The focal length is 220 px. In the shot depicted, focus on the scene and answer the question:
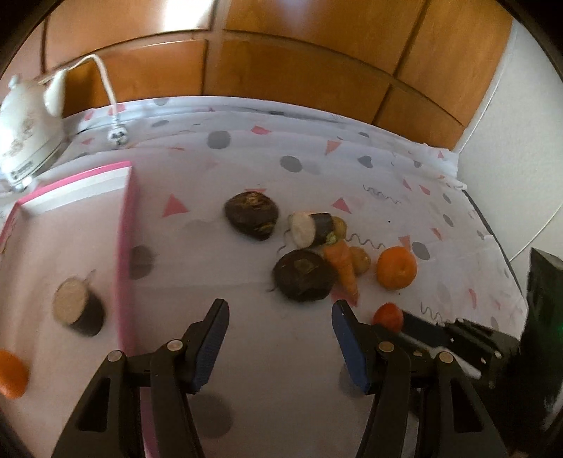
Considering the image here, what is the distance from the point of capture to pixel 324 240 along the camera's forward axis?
18.1cm

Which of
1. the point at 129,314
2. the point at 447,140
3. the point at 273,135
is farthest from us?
the point at 447,140

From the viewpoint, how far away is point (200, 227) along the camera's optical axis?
0.574 feet

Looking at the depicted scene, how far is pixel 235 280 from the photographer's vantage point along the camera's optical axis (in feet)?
0.51

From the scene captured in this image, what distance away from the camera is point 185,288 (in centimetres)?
14.1

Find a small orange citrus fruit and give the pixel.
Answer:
(11, 373)

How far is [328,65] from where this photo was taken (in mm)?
303

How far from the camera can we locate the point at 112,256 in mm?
133

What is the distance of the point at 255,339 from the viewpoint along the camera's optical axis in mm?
133

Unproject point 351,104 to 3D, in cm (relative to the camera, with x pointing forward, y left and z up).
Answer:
(38.1, -15.8, 30.9)

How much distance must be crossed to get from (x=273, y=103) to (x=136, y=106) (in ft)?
0.84

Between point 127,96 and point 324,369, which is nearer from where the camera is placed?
point 324,369

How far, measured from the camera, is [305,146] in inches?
11.04

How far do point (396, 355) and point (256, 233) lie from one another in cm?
13.6

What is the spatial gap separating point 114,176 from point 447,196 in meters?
0.59

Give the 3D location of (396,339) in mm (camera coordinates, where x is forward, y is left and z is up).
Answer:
(126, -82, -66)

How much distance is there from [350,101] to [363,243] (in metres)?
0.35

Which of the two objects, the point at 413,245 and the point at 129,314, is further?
the point at 413,245

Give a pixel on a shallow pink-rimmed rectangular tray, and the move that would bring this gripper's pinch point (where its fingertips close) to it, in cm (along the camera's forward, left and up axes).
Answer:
[123,247], offset (-0.8, 10.9, 3.4)
